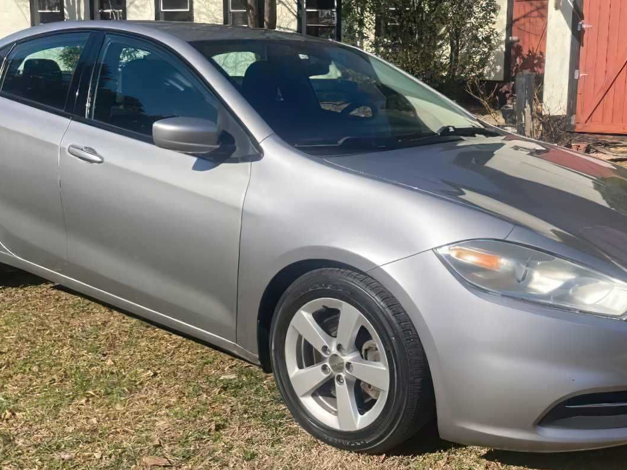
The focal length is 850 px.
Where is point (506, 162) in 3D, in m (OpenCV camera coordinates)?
(0.85, -0.32, 3.72)

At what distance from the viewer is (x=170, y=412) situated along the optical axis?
3.61 m

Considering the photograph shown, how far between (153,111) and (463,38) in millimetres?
11949

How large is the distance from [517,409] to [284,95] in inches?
68.7

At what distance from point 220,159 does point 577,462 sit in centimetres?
185

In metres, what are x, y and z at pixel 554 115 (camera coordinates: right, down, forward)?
(3.36, -1.66, 11.70)

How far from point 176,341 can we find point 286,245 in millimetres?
1364

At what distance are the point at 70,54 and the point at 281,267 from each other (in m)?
1.89

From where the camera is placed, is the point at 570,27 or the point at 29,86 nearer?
the point at 29,86

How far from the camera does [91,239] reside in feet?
13.2

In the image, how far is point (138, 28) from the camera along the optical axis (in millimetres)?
4101

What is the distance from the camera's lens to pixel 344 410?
10.5ft

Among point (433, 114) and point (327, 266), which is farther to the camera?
point (433, 114)

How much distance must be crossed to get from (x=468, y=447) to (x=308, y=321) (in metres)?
0.81

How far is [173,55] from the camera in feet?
12.7

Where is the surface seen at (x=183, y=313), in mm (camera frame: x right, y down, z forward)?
(-570, 341, 3737)

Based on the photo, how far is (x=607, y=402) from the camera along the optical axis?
2902 millimetres

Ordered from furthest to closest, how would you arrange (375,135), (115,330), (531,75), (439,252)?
(531,75) → (115,330) → (375,135) → (439,252)

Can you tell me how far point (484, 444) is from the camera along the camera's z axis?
2.98 meters

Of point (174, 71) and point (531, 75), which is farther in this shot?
point (531, 75)

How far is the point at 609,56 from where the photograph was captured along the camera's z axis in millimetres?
11790

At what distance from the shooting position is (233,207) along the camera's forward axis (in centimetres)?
344

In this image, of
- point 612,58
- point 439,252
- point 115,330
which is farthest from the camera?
point 612,58
